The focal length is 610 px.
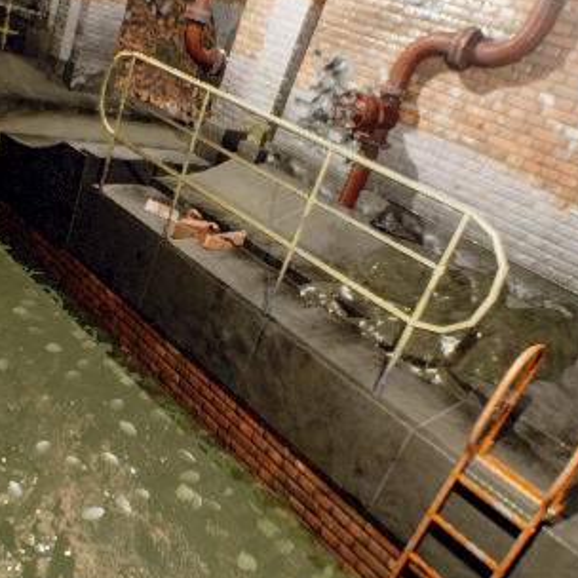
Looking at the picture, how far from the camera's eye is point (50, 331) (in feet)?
20.8

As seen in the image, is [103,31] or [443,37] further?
[103,31]

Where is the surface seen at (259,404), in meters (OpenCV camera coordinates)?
(-0.25, 0.84, 4.57)

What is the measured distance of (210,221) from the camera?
586cm

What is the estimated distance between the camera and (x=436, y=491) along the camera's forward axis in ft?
12.5

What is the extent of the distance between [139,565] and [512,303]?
415 centimetres

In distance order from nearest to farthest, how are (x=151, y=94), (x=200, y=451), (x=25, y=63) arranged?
(x=200, y=451), (x=25, y=63), (x=151, y=94)

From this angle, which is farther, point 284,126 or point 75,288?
point 75,288

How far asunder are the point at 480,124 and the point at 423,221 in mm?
1002

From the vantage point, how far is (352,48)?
252 inches

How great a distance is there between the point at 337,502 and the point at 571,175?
3.30 meters

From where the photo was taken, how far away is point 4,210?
672cm

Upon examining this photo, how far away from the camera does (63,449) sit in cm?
638

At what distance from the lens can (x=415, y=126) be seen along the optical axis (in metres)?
6.11

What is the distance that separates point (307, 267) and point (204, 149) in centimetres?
240

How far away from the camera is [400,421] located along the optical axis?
391 cm

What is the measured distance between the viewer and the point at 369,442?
4.05 m

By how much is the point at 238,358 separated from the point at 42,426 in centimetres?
326

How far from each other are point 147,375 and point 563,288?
3638 mm

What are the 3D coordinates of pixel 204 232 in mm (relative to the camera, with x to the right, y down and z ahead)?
(-804, -523, 5498)

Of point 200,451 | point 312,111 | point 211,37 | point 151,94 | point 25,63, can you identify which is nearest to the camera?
point 200,451

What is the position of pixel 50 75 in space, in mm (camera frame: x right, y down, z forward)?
(-3902, -3487, 9296)
